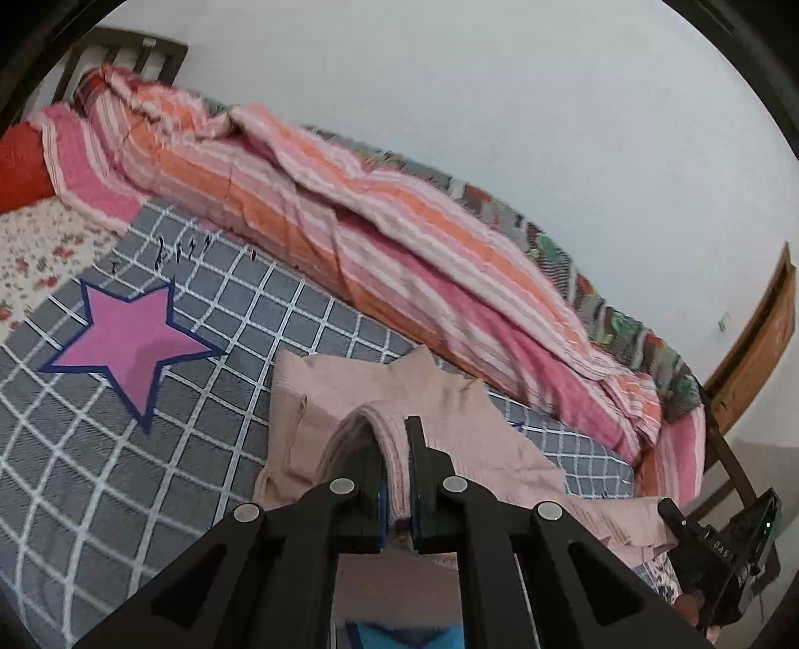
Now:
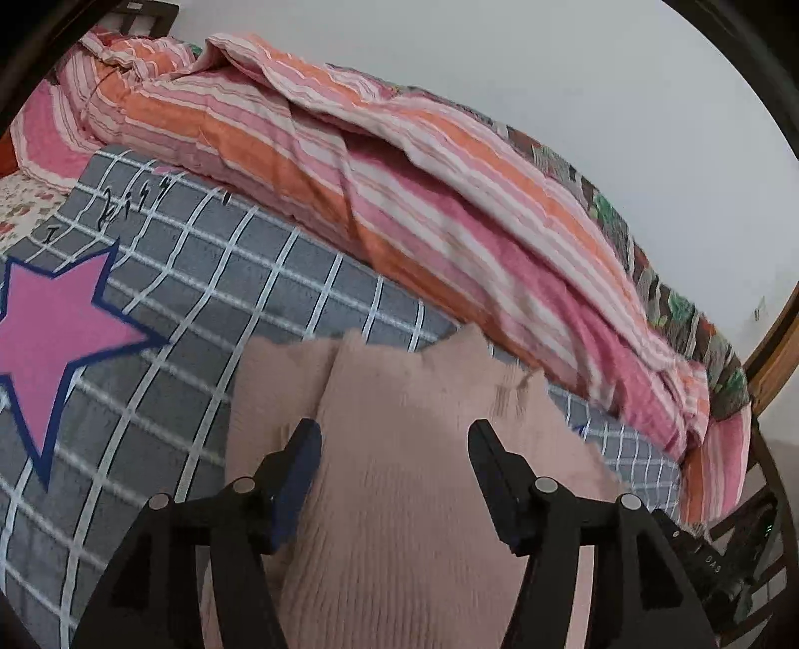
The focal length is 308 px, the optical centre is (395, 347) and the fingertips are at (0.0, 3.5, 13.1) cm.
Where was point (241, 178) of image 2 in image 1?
[260, 236]
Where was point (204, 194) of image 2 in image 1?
[238, 252]
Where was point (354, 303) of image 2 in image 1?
[342, 331]
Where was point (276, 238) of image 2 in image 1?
[290, 287]
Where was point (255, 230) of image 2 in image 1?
[275, 280]
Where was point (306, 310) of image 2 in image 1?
[311, 335]
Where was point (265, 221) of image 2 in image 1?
[282, 274]
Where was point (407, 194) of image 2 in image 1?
[378, 253]
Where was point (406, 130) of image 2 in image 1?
[377, 207]
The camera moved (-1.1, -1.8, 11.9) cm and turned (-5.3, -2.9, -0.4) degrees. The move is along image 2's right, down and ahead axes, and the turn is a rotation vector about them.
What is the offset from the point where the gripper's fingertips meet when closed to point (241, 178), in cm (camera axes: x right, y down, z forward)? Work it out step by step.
Same point in image 1: (260, 236)
Lens distortion: too large to triangulate
Depth by eye ~ 23.5 cm
Right of the camera ~ -14.6 cm
Down from the camera ~ -16.1 cm
From the fingertips = (right, down, depth) - fingertips = (-14.6, -16.1, 23.5) - (0.0, 3.5, 13.1) = (-14.6, -19.6, 10.4) cm
Would the fingertips close on that exact spot? no
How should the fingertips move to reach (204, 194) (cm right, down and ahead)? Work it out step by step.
Same point in image 1: (238, 252)
Lens distortion: too large to triangulate
Depth by eye ~ 19.5 cm
Right of the camera ~ -15.7 cm
Down from the camera ~ -12.6 cm
From the fingertips = (right, down, depth) - fingertips = (-15.7, -12.6, 19.5) - (0.0, 3.5, 13.1) = (-15.7, -16.1, 6.4) cm
Would the fingertips close on that exact spot? no
